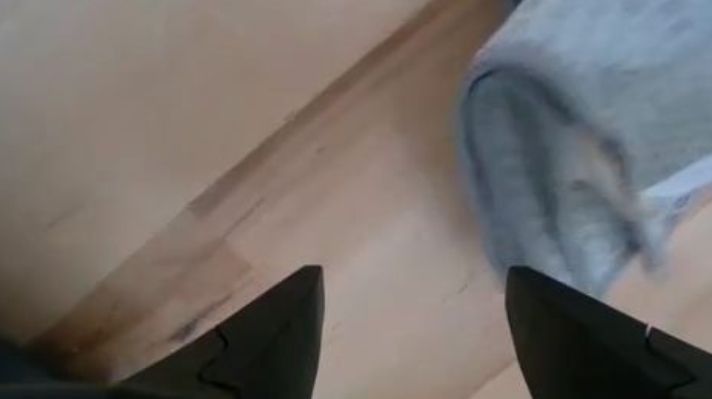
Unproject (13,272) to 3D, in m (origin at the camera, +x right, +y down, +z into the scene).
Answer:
(-0.088, 0.019, 0.131)

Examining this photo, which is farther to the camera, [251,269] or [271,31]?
[251,269]

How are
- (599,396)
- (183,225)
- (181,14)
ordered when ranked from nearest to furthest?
(599,396), (181,14), (183,225)

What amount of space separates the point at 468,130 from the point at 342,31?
0.04 m

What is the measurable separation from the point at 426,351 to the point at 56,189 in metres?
0.13

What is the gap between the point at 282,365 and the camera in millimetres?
76

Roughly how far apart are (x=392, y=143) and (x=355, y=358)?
7.9 cm

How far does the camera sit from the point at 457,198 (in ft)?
0.53

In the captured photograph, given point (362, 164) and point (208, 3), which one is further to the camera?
point (362, 164)

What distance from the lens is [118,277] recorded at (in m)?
0.14

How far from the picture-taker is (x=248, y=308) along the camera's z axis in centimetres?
8.3

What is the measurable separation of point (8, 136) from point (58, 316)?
0.05m

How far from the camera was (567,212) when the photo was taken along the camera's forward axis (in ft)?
0.49

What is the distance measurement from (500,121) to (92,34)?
4.09 inches

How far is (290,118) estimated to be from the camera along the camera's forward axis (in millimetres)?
134

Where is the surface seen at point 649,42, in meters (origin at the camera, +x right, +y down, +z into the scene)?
(0.086, -0.046, 0.144)

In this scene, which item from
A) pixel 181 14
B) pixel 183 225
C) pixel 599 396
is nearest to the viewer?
pixel 599 396

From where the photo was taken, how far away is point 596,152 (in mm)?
146

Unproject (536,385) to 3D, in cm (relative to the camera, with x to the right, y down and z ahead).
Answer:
(3.3, 3.4, 9.0)

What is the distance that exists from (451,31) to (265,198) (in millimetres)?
69

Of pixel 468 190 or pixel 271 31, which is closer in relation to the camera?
pixel 271 31

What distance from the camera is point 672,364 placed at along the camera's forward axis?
6.1cm

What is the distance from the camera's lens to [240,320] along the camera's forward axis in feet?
0.26
